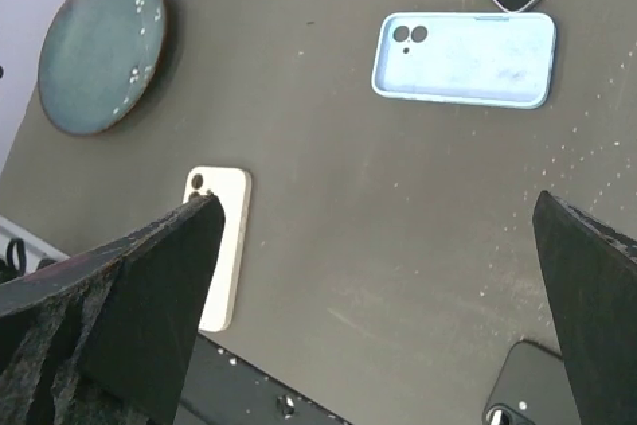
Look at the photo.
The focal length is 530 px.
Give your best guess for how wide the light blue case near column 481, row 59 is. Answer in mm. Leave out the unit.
78

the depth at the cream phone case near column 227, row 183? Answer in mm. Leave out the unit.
509

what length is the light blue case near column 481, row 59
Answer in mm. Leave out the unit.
155

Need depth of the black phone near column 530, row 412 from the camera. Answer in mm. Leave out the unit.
365

